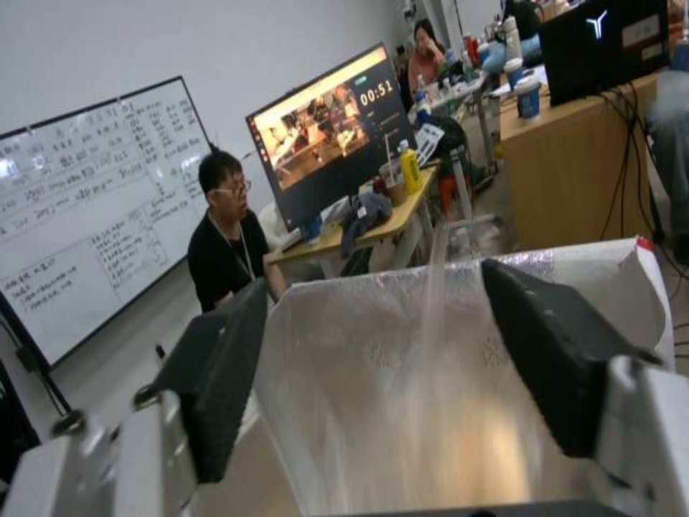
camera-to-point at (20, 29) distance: 1.95m.
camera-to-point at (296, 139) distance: 1.31m.
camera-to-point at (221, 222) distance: 1.66m.
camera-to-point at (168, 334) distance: 2.50m.
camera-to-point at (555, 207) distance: 1.41m.
